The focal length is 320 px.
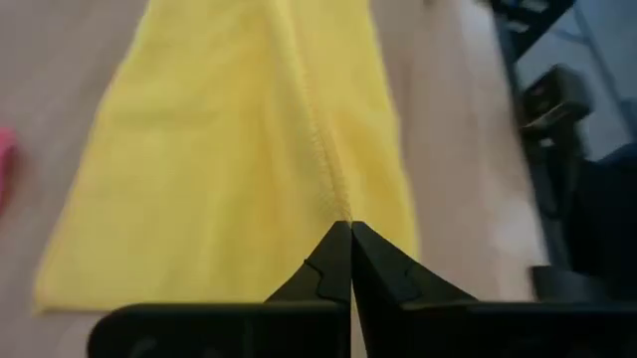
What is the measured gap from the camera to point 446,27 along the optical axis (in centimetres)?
36.7

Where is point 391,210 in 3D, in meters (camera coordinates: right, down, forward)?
(0.047, 0.019, 0.217)

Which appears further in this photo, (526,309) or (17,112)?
(17,112)

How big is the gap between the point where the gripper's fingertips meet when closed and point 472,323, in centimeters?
7.4

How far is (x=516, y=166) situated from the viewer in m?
0.28

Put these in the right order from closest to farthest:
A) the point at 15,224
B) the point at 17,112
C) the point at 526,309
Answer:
the point at 526,309 < the point at 15,224 < the point at 17,112

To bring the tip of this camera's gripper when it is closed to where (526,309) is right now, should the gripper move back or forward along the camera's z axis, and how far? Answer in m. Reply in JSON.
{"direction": "back", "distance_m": 0.075}

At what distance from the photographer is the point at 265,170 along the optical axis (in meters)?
0.21

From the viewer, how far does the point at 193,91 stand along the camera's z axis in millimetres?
231

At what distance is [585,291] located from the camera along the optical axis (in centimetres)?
23.0

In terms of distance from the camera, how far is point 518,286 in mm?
223

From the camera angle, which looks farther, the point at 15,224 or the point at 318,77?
the point at 318,77

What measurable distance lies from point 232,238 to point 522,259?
207 millimetres

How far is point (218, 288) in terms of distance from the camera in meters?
0.17

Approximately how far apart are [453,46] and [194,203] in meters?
0.32

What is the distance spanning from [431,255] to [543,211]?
120 mm

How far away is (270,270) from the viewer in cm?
18.5

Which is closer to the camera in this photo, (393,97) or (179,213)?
(179,213)

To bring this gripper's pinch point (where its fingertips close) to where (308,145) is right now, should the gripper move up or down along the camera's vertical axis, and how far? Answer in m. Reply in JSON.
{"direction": "up", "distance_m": 0.043}

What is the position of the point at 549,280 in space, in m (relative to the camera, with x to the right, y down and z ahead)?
(0.159, 0.069, 0.222)

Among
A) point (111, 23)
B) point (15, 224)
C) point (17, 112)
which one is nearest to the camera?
point (15, 224)

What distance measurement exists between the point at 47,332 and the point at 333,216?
0.15 metres

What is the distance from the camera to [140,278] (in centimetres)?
16.8

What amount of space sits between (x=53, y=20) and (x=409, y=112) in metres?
0.28

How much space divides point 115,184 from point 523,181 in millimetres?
307

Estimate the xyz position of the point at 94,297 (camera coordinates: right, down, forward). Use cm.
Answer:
(-11.3, 5.8, 15.9)

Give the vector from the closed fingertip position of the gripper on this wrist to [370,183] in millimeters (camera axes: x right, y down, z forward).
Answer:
(24, -18, 111)
